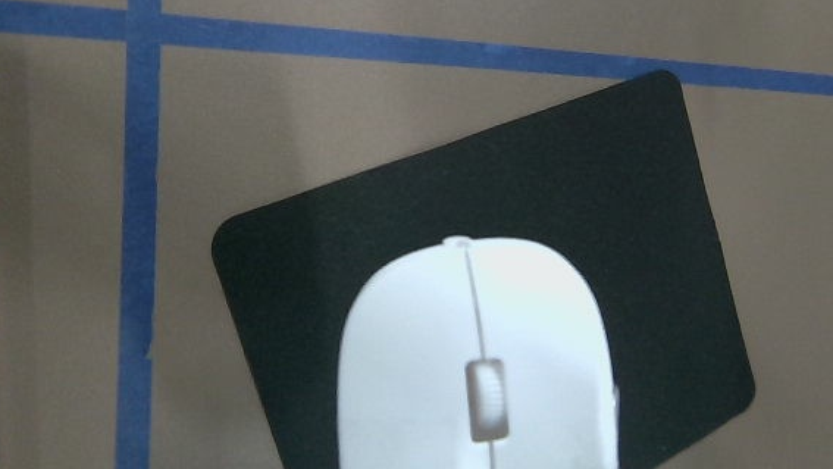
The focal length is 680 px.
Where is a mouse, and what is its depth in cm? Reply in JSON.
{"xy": [481, 397], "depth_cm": 13.8}
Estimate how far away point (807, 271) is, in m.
0.338
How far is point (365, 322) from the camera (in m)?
0.141
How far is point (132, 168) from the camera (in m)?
0.216
